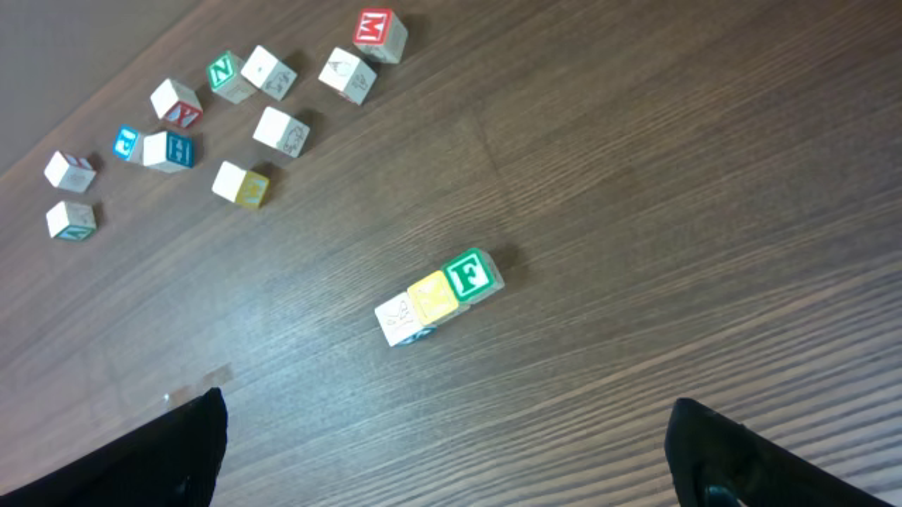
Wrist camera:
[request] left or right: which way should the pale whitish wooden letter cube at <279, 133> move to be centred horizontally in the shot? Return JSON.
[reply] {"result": "right"}
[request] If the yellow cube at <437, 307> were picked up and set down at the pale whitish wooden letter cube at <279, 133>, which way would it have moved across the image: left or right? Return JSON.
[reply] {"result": "left"}
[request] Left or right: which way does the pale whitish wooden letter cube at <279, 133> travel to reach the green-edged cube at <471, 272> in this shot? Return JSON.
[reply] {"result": "right"}
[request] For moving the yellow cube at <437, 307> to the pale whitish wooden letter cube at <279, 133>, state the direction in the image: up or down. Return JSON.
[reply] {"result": "up"}
